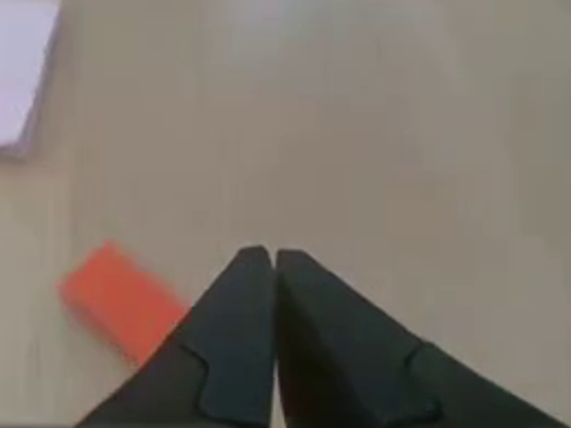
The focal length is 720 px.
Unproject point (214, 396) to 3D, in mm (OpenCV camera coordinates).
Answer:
(-6, 16, 63)

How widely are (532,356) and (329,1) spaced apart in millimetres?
148

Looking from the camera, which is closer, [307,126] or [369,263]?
[369,263]

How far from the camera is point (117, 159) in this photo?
0.232 metres

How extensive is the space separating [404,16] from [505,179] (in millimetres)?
78

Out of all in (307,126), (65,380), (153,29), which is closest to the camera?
(65,380)

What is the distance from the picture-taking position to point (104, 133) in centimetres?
23.7

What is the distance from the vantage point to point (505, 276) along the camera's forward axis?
0.212 meters

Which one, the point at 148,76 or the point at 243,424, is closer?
the point at 243,424

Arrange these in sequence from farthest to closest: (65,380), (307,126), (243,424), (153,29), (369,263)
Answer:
(153,29), (307,126), (369,263), (65,380), (243,424)

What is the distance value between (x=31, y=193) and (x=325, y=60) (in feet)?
0.368

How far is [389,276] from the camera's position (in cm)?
21.1

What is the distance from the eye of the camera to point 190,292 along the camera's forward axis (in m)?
0.207

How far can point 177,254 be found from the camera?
21.3cm

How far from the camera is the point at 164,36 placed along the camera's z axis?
263 mm

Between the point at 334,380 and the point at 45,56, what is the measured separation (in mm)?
211

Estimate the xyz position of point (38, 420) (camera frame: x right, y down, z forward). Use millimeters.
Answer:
(-65, 54, 186)

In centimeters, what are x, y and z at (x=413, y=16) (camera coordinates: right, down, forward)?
(4.7, -7.4, 27.0)

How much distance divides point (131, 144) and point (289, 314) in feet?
0.530

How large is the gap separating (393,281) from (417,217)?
0.078 ft

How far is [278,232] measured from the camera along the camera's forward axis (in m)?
0.218

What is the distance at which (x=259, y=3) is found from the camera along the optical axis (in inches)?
10.76

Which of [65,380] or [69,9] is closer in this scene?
[65,380]
